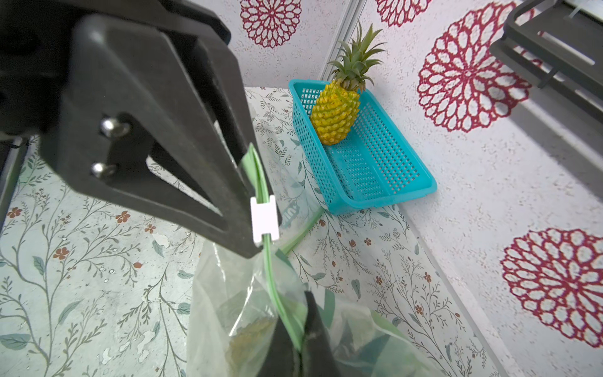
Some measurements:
- Does the gap between the lens and the surface at [102, 287] exceed 13 centimeters? Reply YES or NO.
= YES
- Give me the depth of the surface at [324, 30]. Measure in centimetres. No need to be exact. Just the number.
= 67
- The surface at [512, 192] from the surface at [56, 199], distance? Measure in centimetres. No need to be exact. Just the number.
= 78
- Distance of the surface at [57, 296] from camera < 50 centimeters? Reply YES or NO.
= YES
- If you measured from the camera, would the surface at [512, 192] or the surface at [459, 223] be closer?
= surface at [512, 192]
- depth from camera for the surface at [56, 199]
Measure in centimetres. No need to be exact. Just the number.
= 33
